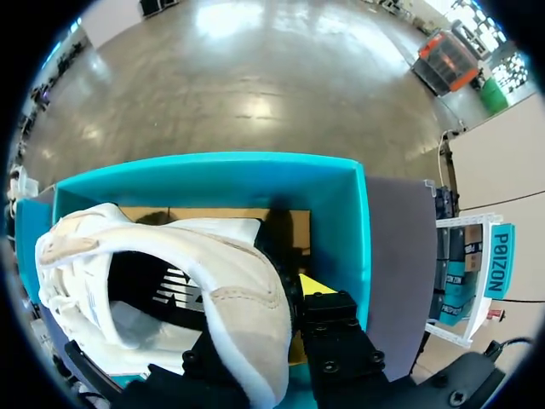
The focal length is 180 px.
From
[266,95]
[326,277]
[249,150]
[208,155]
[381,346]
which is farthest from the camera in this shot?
[266,95]

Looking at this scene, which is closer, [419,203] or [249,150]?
[419,203]

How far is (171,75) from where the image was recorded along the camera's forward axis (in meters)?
1.089

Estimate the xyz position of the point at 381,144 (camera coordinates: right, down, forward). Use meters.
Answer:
(0.803, -0.542, 1.268)

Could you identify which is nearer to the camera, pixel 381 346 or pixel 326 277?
pixel 326 277

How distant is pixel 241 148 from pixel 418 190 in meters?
1.029

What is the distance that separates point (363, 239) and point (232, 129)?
3.952 ft

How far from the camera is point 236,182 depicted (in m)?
0.153

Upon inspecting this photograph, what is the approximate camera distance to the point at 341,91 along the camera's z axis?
129.8 cm

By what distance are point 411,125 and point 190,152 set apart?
207.1 centimetres

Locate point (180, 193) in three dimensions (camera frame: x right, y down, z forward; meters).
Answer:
(-0.115, -0.017, 0.173)

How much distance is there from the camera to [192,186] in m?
0.155

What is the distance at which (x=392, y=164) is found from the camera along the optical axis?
125.9 centimetres

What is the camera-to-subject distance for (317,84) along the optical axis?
127.0cm

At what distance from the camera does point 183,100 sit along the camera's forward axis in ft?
3.522

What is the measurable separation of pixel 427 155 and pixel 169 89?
2557mm

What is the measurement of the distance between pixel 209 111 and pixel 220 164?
1.297 metres

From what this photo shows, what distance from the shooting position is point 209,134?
1069mm

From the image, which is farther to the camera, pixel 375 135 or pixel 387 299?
pixel 375 135

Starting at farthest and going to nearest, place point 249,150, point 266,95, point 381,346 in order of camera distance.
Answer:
point 266,95
point 249,150
point 381,346

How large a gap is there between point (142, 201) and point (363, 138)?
4.739 feet

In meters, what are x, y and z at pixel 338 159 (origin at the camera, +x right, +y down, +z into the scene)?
(0.041, -0.038, 0.128)

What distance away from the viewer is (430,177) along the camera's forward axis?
1.331 m
